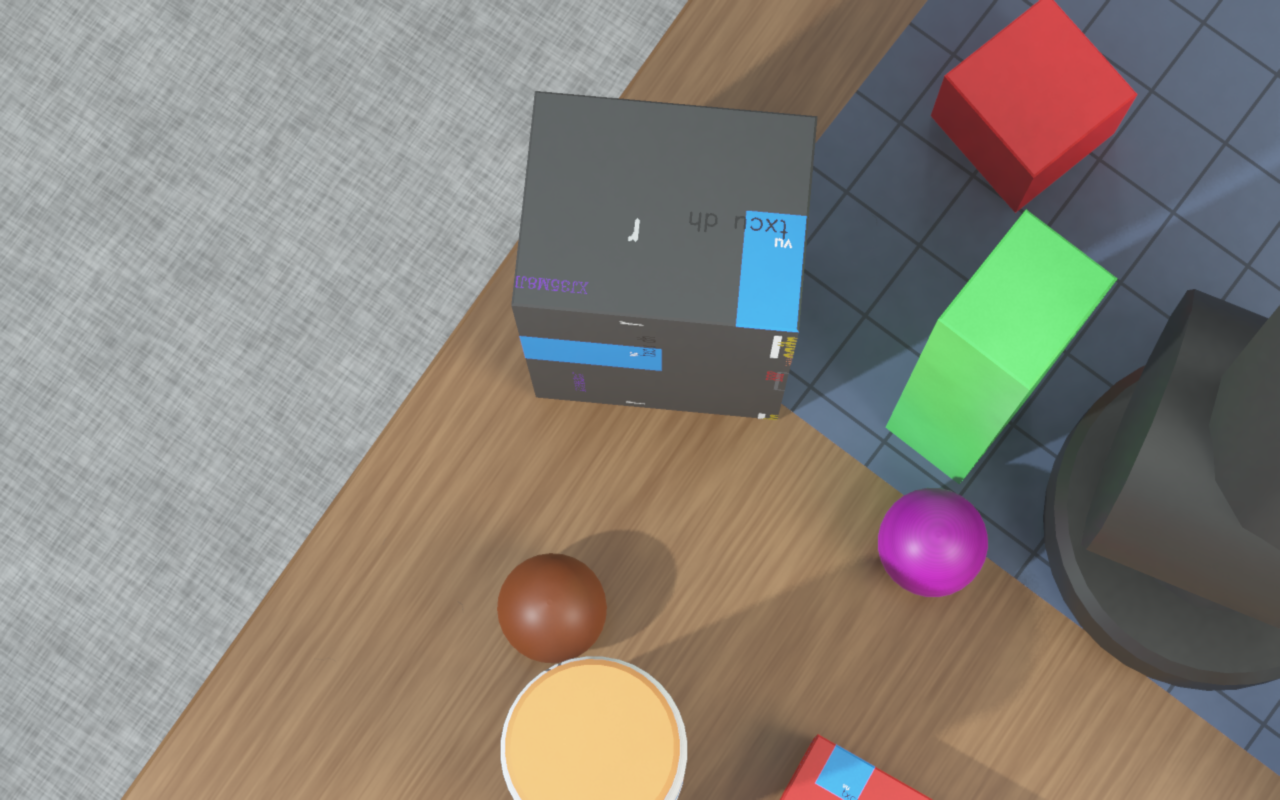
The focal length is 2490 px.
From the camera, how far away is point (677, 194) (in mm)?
793

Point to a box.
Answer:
(996, 344)

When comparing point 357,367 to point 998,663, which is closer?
point 998,663

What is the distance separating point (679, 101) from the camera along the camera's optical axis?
960 millimetres

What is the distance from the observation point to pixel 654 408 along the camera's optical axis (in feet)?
3.071

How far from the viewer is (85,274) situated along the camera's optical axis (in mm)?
1787

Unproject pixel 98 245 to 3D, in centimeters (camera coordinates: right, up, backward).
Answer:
(-39.0, 11.1, -179.1)

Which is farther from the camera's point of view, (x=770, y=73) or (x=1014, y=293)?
(x=770, y=73)

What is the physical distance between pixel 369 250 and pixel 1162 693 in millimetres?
979

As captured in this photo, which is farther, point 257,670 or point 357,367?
point 357,367

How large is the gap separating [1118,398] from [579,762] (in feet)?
0.818

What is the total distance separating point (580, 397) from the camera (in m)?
0.929

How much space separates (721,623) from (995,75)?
0.738 ft

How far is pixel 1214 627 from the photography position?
88.5cm

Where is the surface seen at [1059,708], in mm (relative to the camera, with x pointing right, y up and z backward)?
(154, -113, -915)

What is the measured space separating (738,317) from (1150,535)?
147 mm

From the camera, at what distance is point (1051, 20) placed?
0.912 m

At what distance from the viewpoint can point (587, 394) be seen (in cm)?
92.2
